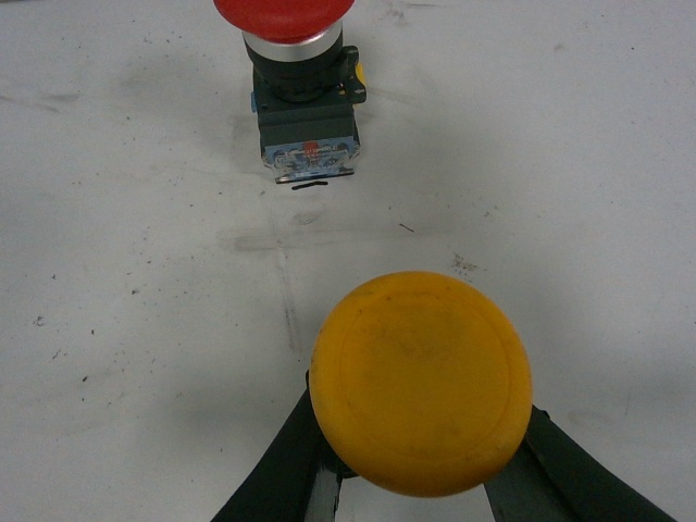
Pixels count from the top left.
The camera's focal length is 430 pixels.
Input: The yellow button seen at (421, 380) is where the red-capped button seen at (276, 21) has to end up. Which way does it move, left or right?
Output: right
Input: With respect to the picture, does the yellow button seen at (421, 380) head down or up to reach the red-capped button seen at (276, 21)?
Output: up
Input: To end up at the yellow button seen at (421, 380), does the red-capped button seen at (276, 21) have to move farther from the camera or closer to it?
Output: closer
Input: Is the yellow button seen at (421, 380) over 0.021 m across? (Y/N)
Output: Y
